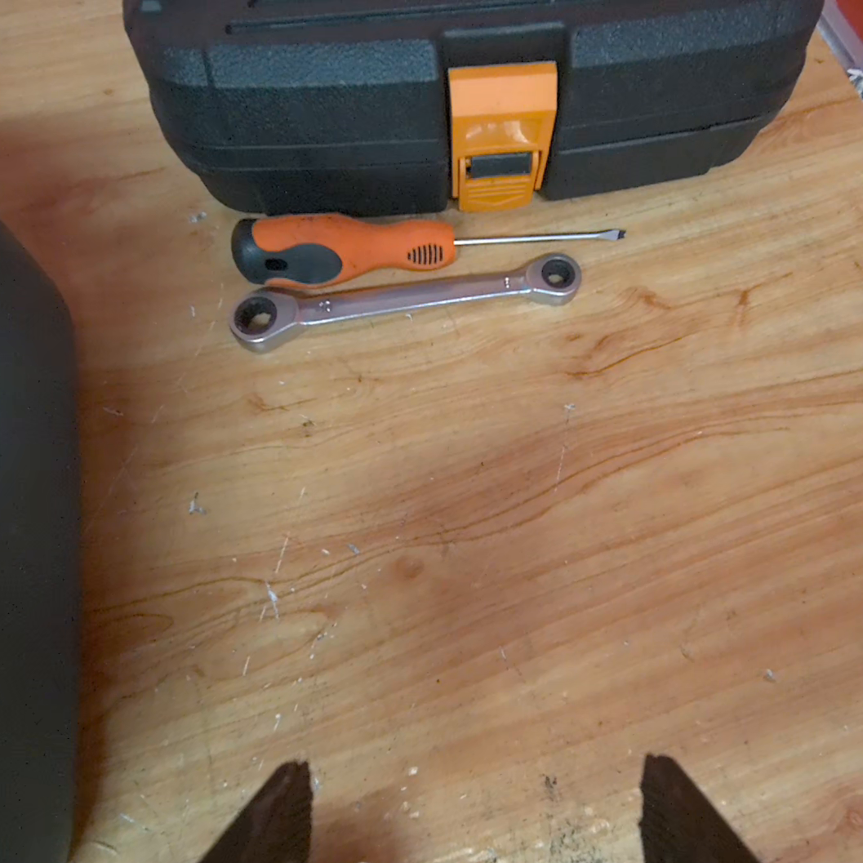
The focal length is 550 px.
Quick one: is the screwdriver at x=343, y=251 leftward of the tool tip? Yep.
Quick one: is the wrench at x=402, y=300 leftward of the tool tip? Yep.
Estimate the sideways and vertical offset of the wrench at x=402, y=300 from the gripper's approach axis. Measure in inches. Aligning the claw with the wrench at x=402, y=300 in gripper coordinates takes 1 in left and 2 in up.
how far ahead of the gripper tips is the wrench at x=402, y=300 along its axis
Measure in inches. The fingertips would come level with the wrench at x=402, y=300 after a forward move of 6 in.
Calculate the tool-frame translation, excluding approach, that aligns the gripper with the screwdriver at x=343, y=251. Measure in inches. To center the screwdriver at x=343, y=251 on the tool axis, the gripper moves 2 in left and 3 in up.
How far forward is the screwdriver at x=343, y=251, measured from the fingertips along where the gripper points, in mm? In the gripper's forward direction, the gap from the tips to the screwdriver at x=343, y=251 measures 160 mm.
